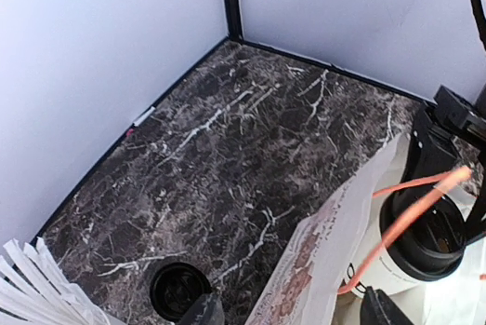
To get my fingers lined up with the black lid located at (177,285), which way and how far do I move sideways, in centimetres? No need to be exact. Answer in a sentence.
The sideways correction needed to align the end effector with the black lid located at (177,285) is 16 centimetres to the left.

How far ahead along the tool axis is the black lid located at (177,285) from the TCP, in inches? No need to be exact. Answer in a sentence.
Moving straight along its axis, the tool tip reaches the level of the black lid located at (177,285) after 9 inches.

